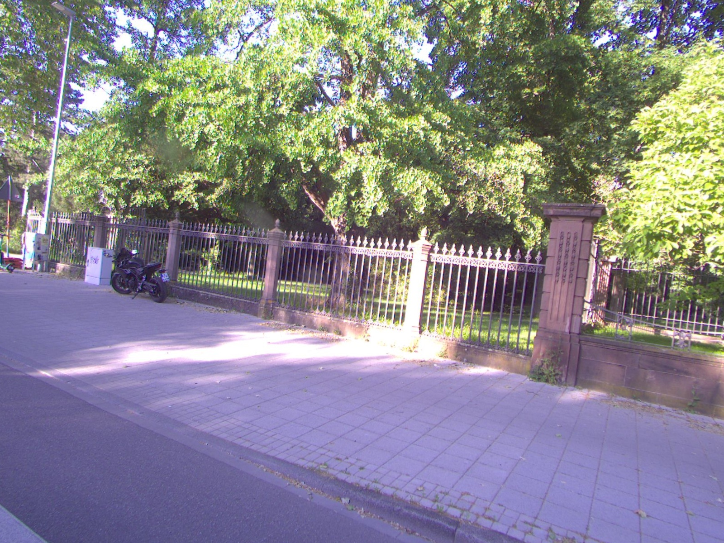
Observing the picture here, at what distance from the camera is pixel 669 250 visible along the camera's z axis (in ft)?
17.2

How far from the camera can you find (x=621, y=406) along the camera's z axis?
19.6ft

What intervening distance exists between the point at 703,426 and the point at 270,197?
2486cm

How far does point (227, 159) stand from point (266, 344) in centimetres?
472

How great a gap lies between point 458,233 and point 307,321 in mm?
14958

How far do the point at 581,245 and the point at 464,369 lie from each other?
260cm

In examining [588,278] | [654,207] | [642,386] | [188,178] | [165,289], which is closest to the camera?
[654,207]

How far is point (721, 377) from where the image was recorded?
19.5 ft

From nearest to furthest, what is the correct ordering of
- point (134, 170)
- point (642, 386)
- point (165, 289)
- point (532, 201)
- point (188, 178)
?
point (642, 386)
point (165, 289)
point (532, 201)
point (134, 170)
point (188, 178)

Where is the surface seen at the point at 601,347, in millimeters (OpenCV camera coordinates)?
(3627, 1116, 6716)

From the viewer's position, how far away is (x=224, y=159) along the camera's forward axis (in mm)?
10422

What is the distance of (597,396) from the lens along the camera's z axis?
6424 mm

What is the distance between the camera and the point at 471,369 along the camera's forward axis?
7.33 meters

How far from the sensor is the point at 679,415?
588 centimetres

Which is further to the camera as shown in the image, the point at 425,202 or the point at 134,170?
the point at 134,170

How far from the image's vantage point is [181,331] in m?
8.17

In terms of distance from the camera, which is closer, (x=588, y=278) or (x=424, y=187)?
(x=588, y=278)

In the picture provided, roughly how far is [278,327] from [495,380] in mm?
4606

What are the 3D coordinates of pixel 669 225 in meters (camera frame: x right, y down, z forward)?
(3.63, -0.52, 5.26)

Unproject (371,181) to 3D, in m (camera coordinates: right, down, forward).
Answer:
(0.18, -1.62, 8.44)

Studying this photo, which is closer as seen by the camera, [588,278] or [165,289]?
[588,278]

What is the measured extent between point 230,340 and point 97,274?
7.64m

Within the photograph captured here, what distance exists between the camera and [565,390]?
6.54 metres
